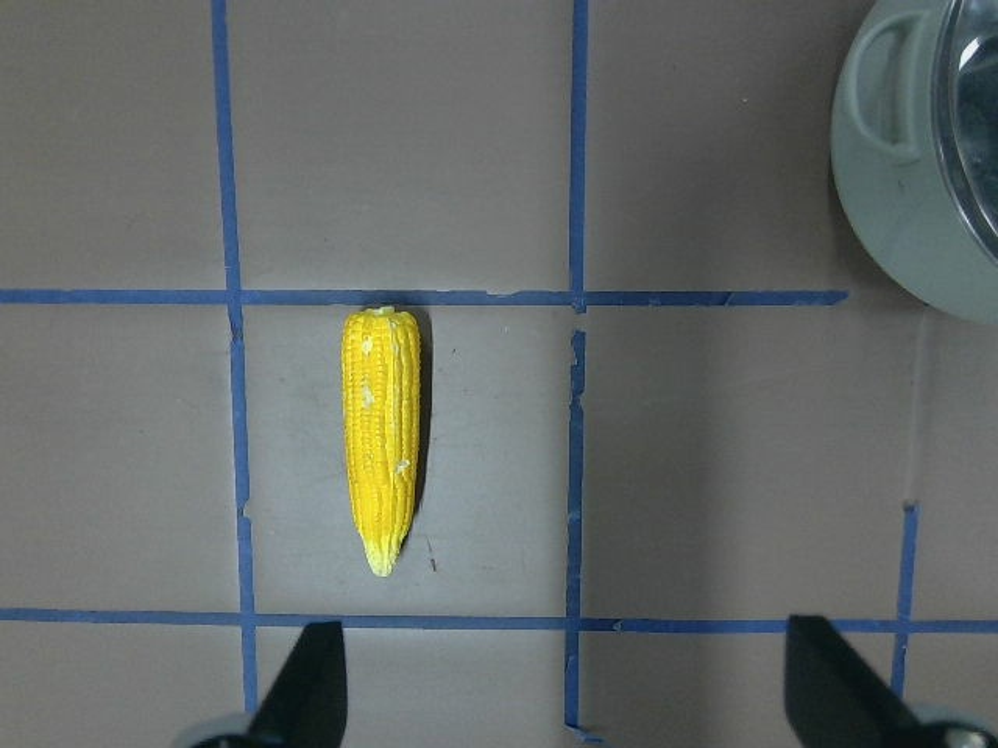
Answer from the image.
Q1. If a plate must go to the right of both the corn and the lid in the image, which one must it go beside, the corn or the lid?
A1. the lid

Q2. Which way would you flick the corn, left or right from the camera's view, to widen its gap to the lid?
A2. left

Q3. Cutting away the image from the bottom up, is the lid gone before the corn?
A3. no

